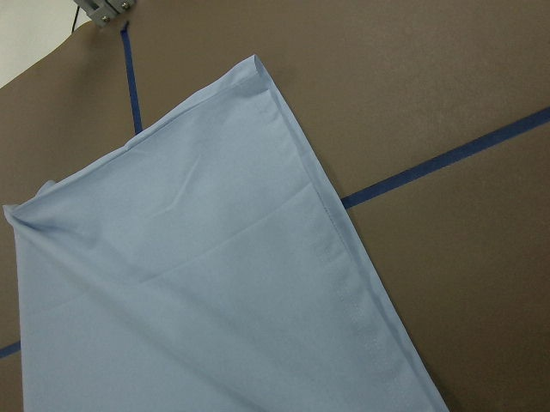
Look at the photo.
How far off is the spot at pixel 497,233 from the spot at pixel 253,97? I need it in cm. 24.5 cm
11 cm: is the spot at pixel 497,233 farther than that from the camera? yes
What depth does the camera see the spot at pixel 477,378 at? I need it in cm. 24.3 cm
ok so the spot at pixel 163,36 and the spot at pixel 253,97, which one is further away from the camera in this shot the spot at pixel 163,36
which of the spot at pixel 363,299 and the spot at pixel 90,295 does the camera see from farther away the spot at pixel 90,295
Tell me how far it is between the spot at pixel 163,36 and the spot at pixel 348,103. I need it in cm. 26.6 cm
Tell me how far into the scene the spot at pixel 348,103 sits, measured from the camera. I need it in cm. 34.4 cm
